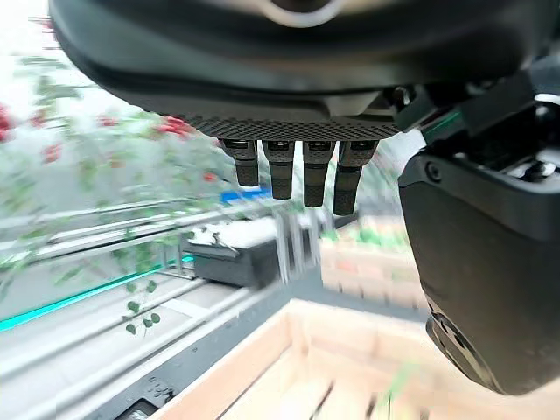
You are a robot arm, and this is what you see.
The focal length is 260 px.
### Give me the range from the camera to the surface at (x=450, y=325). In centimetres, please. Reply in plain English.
From the viewpoint of this photo, the surface at (x=450, y=325) is 8.7 cm away.

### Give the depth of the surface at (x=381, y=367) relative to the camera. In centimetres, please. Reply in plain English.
The surface at (x=381, y=367) lies at roughly 38.1 cm from the camera.

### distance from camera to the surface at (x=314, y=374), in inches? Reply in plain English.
The surface at (x=314, y=374) sits 17.1 in from the camera.

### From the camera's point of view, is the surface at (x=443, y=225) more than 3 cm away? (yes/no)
Yes

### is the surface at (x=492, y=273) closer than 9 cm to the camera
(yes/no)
Yes

